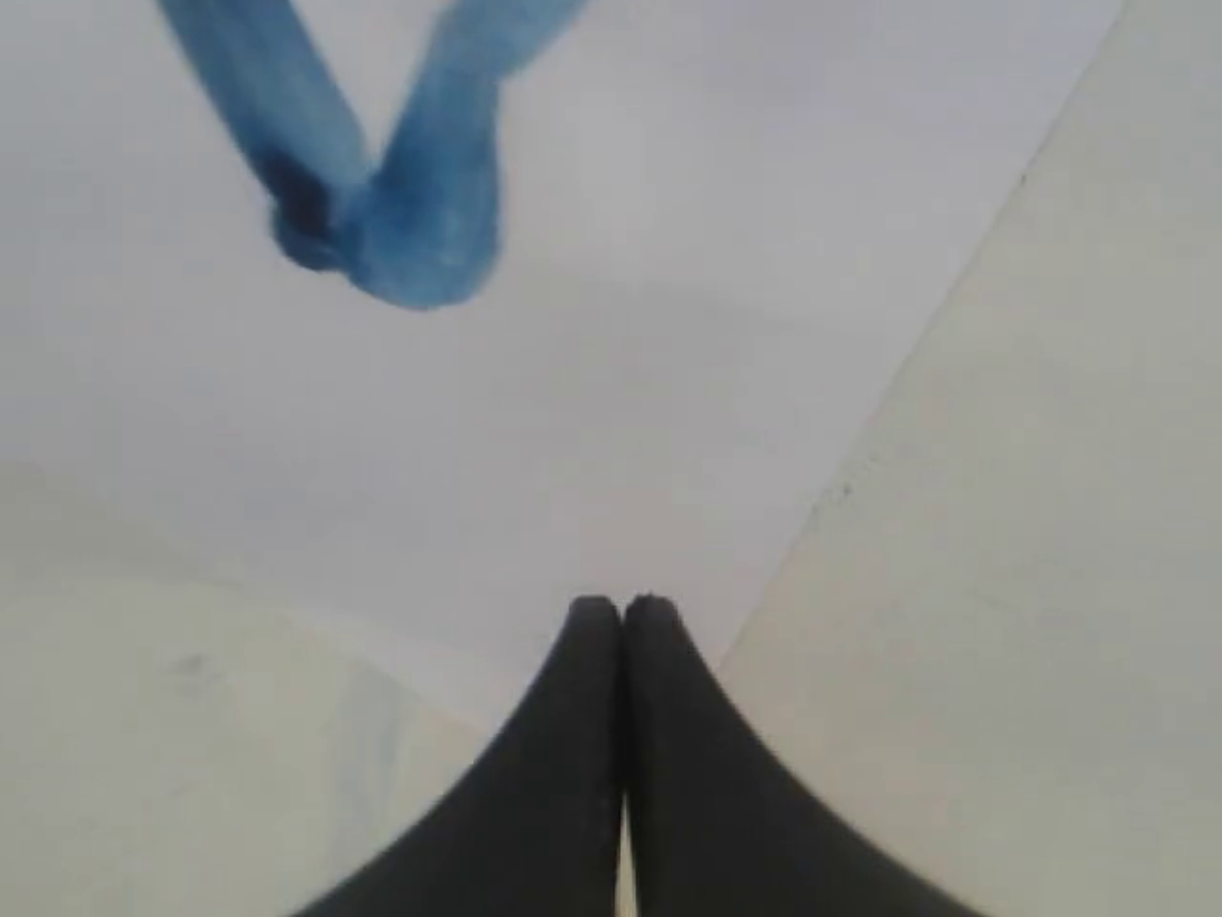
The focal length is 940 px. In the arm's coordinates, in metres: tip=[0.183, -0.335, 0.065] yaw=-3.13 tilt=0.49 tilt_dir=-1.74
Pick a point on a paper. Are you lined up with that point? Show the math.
Paper: at (753, 190)
Going straight down, the gripper lands at: (592, 629)
Gap right in the picture ≈ 0.029 m
Gap up in the picture ≈ 0.079 m
Picture right, in the arm's axes = (cos(yaw), sin(yaw)) = (cos(-3.13), sin(-3.13)) = (-1.000, -0.012)
Picture up, in the arm's axes = (-sin(yaw), cos(yaw)) = (0.012, -1.000)
Move = gap right × picture right + gap up × picture up = 0.029 × (-1.000, -0.012) + 0.079 × (0.012, -1.000) = (-0.028, -0.079) m
Goal = tip + move = (0.183, -0.335) + (-0.028, -0.079) = (0.155, -0.414) m
Distance to move = √((-0.028)² + (-0.079)²) = 0.084 m
Lined up (within 0.02 m)? 0.084 ≥ 0.02, so no
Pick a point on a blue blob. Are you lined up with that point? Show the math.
Blue blob: at (409, 224)
Going straight down, the gripper lands at: (592, 629)
Gap right in the picture ≈ -0.033 m
Gap up in the picture ≈ 0.070 m
Picture right, in the arm's axes = (cos(yaw), sin(yaw)) = (cos(-3.13), sin(-3.13)) = (-1.000, -0.012)
Picture up, in the arm's axes = (-sin(yaw), cos(yaw)) = (0.012, -1.000)
Move = gap right × picture right + gap up × picture up = -0.033 × (-1.000, -0.012) + 0.070 × (0.012, -1.000) = (0.034, -0.070) m
Goal = tip + move = (0.183, -0.335) + (0.034, -0.070) = (0.217, -0.405) m
Distance to move = √(0.034² + (-0.070)²) = 0.078 m
Lined up (within 0.02 m)? 0.078 ≥ 0.02, so no
